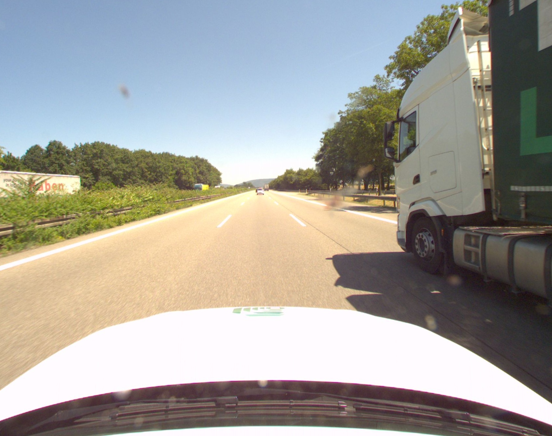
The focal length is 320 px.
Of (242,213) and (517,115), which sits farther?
(242,213)

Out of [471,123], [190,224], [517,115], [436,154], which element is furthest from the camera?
[190,224]

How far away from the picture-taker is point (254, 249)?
26.9ft

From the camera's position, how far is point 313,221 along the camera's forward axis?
14720 mm

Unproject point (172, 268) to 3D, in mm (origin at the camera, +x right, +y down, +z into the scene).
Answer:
(-2021, 951, 6163)

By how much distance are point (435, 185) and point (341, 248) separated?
320cm

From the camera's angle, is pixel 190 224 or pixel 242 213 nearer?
pixel 190 224

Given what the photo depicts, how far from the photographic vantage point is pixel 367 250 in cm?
788

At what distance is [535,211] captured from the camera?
357 cm

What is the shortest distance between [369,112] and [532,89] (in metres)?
35.3

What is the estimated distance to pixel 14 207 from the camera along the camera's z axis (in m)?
8.83

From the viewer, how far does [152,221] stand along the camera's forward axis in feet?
51.6

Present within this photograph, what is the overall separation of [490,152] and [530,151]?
40 centimetres

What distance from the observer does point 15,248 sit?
27.2 feet

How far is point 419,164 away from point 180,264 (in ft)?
16.2

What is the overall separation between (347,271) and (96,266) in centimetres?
490

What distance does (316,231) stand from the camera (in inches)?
444

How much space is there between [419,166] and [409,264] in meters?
1.86

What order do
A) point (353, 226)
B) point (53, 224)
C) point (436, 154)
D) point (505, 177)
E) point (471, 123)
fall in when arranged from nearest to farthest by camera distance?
point (505, 177) → point (471, 123) → point (436, 154) → point (53, 224) → point (353, 226)

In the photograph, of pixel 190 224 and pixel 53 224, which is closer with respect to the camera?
pixel 53 224

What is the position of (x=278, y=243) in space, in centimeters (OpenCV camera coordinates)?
(3, 67, 899)

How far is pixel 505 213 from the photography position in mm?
3977

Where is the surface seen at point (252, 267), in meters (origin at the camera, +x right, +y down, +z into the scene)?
(-0.49, 0.93, 6.36)
